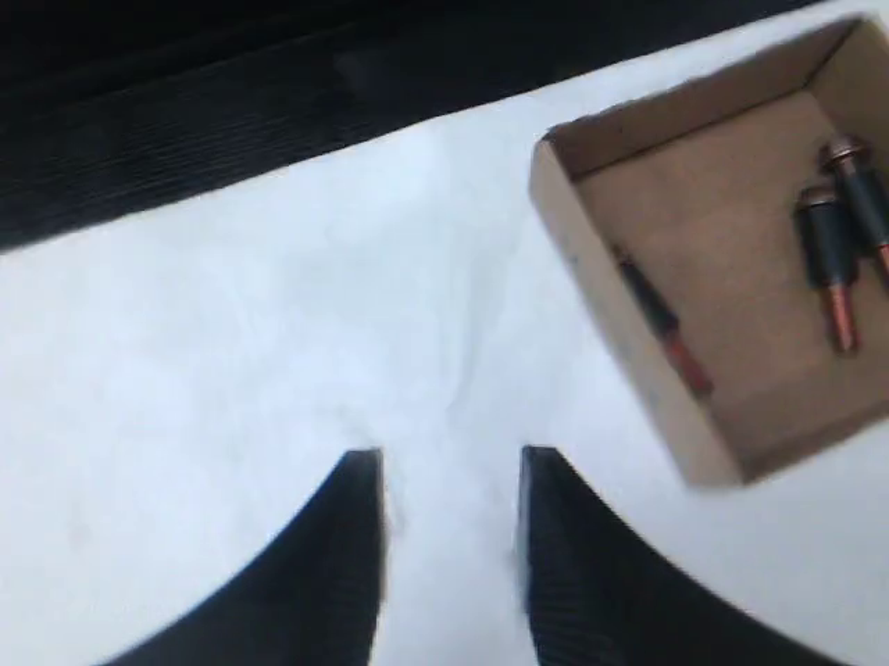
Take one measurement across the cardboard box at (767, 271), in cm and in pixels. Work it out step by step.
Physical size ~ 17.1 cm
Edges: (695, 81), (832, 443)
Apparent size = sqrt((832 - 695)**2 + (443 - 81)**2) = 387 px
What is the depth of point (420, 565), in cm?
29.2
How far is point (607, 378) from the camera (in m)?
0.310
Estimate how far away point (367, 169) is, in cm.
34.8
